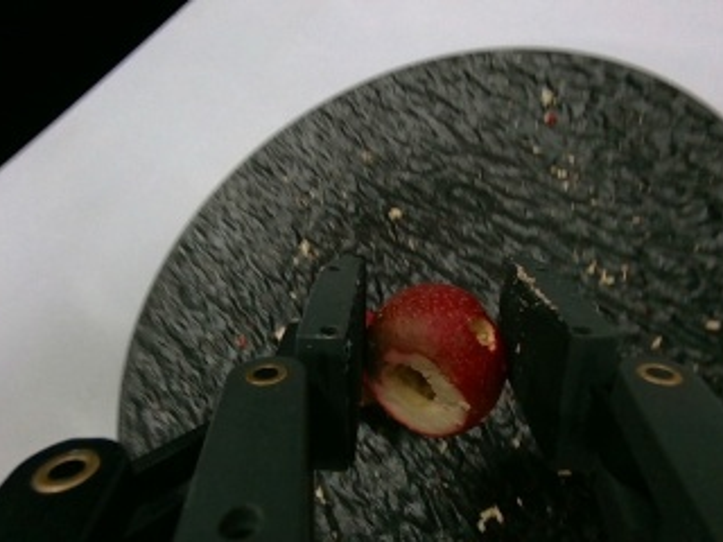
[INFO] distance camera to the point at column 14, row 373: 26.0 centimetres
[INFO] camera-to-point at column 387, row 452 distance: 13.4 centimetres
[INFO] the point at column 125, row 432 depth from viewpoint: 16.8 centimetres
